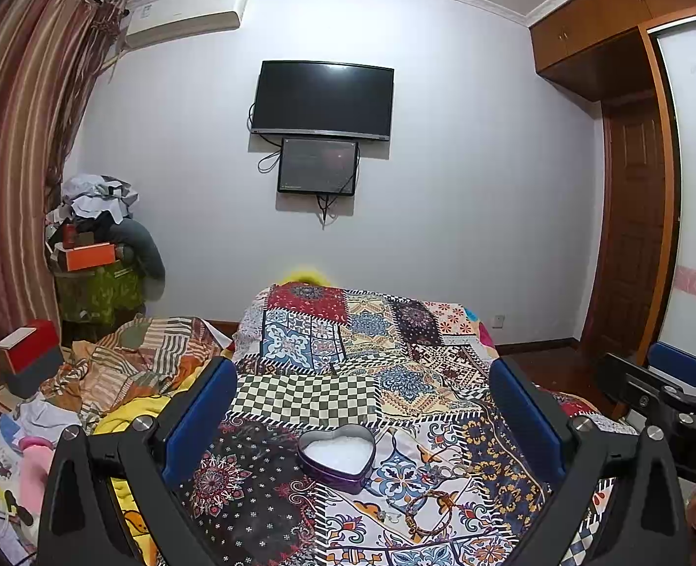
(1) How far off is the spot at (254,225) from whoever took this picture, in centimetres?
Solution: About 155.2 cm from the camera.
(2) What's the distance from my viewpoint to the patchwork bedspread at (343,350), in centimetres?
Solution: Maybe 75.8 cm.
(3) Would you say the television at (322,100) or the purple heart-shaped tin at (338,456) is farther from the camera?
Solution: The television.
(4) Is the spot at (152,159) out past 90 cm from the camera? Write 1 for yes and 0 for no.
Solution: 1
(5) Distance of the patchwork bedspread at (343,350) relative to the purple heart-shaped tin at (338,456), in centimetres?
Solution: I get 42.8 cm.
